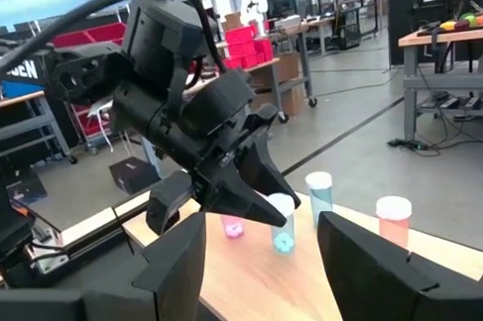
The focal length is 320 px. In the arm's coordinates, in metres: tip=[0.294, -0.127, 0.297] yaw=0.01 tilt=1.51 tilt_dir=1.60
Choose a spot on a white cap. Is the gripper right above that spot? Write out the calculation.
White cap: at (393, 205)
Spot straight below the gripper: below the picture
Error right in the picture ≈ 0.103 m
Error up in the picture ≈ 0.139 m
Picture right, in the arm's axes = (cos(yaw), sin(yaw)) = (cos(0.01), sin(0.01)) = (1.000, 0.010)
Picture up, in the arm's axes = (-sin(yaw), cos(yaw)) = (-0.010, 1.000)
Move = error right × picture right + error up × picture up = 0.103 × (1.000, 0.010) + 0.139 × (-0.010, 1.000) = (0.102, 0.140) m
New position = tip + move = (0.294, -0.127) + (0.102, 0.140) = (0.396, 0.013) m
Length of the move = √(0.102² + 0.140²) = 0.173 m
Lined up (within 0.02 m)? 0.173 ≥ 0.02, so no
